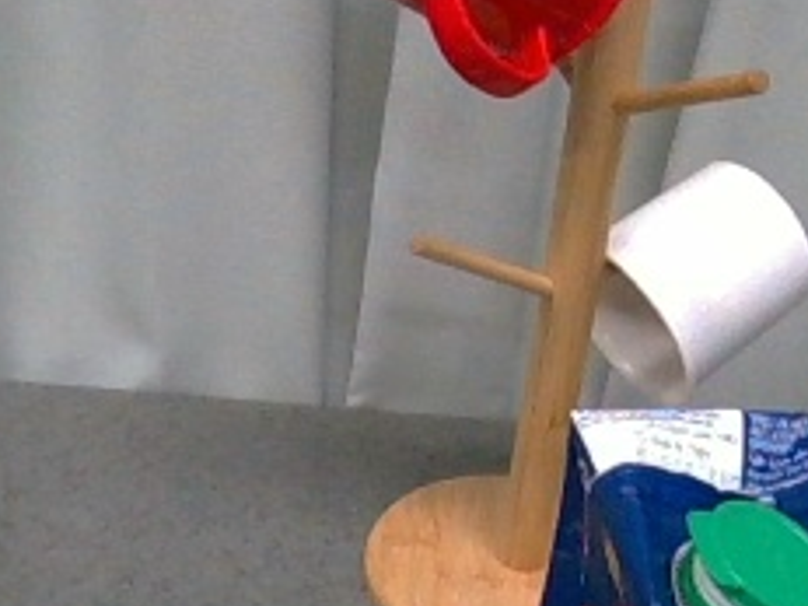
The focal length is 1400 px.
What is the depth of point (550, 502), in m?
0.567
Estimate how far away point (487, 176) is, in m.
0.632
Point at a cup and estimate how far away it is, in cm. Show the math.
Position in the image: (708, 264)
Edges: (638, 211), (749, 342)
Apparent size = sqrt((749 - 638)**2 + (342 - 211)**2) = 172 px
Actual size ~ 6.3 cm
Depth = focal length * actual size / apparent size = 1400 * 6.3 / 172 = 51.3 cm
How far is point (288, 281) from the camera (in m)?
0.678
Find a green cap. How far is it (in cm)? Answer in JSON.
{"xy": [757, 576], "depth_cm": 26.9}
